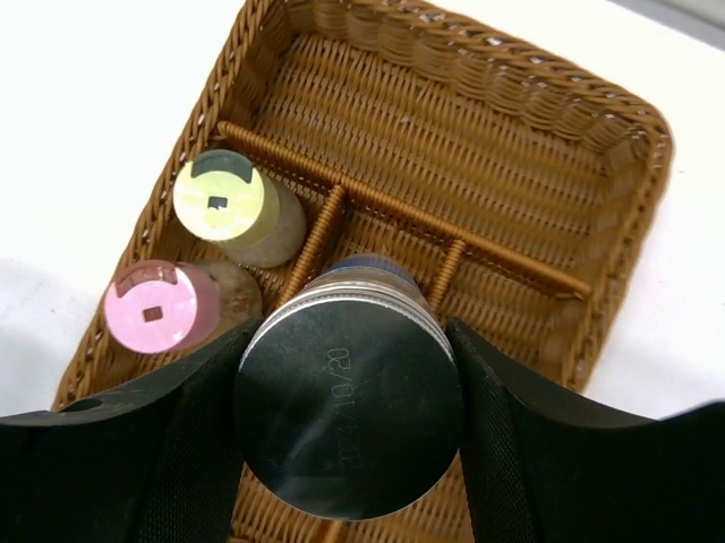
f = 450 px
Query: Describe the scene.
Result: A gripper with black fingers holds a round container with a dark, flat end above a brown woven basket divided into compartments. Two small containers, one with a pink cap and one with a pale yellow cap, sit in the basket. The basket rests on a white surface.
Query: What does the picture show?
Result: A gripper is holding a round container over a divided wicker basket with two small capped containers in it.
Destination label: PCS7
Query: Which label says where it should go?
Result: It should go to PCS7.
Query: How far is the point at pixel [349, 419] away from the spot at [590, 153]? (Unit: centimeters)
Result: 30.5 cm
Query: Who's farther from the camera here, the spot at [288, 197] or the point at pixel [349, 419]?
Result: The spot at [288, 197]
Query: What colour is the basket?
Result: Brown
